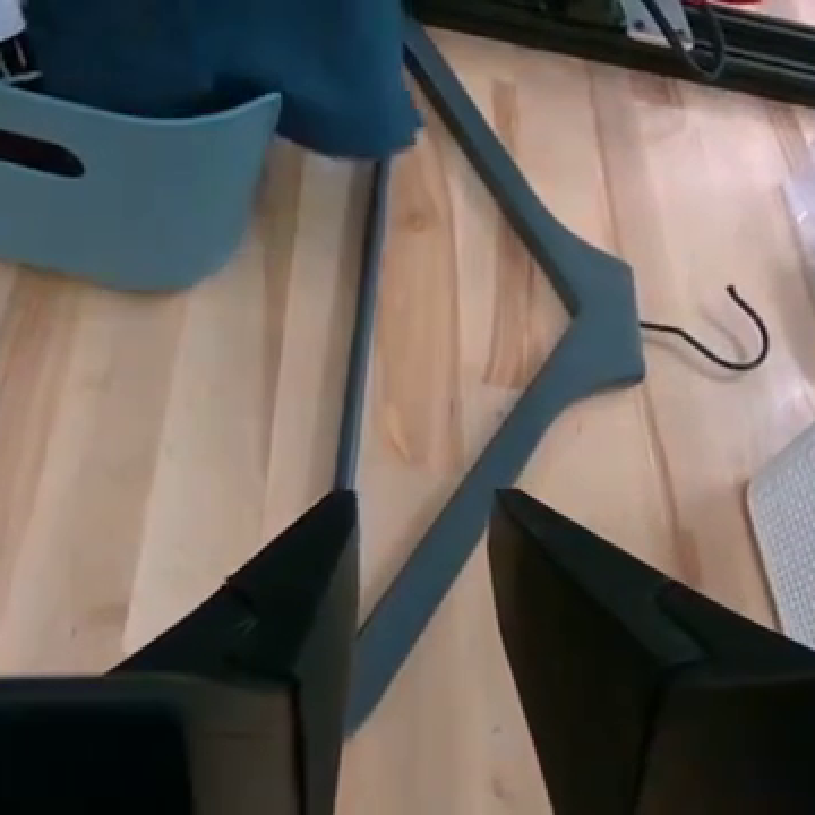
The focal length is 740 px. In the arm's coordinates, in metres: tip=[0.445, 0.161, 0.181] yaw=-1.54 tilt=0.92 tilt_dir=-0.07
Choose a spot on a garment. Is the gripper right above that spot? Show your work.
Garment: pixel (295, 57)
Where the gripper would land: (328, 724)
Offset right in the picture ≈ -0.031 m
Offset up in the picture ≈ 0.221 m
Picture right, in the arm's axes = (cos(yaw), sin(yaw)) = (cos(-1.54), sin(-1.54)) = (0.031, -1.000)
Picture up, in the arm's axes = (-sin(yaw), cos(yaw)) = (1.000, 0.031)
Move = offset right × picture right + offset up × picture up = -0.031 × (0.031, -1.000) + 0.221 × (1.000, 0.031) = (0.220, 0.038) m
Target = tip + move = (0.445, 0.161) + (0.220, 0.038) = (0.665, 0.199) m
Distance to move = √(0.220² + 0.038²) = 0.223 m
Lined up (within 0.02 m)? 0.223 ≥ 0.02, so no
